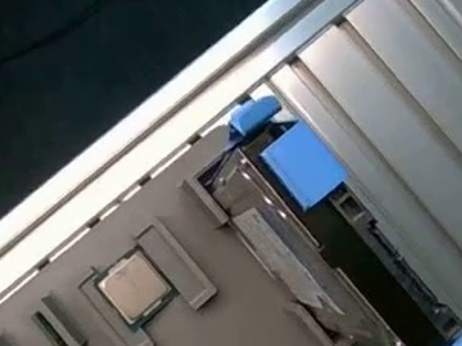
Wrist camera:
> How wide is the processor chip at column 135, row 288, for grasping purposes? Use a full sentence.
For the processor chip at column 135, row 288, the width is 3.1 cm.
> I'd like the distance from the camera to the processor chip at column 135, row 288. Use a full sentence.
From the viewpoint of this photo, the processor chip at column 135, row 288 is 34.9 cm away.
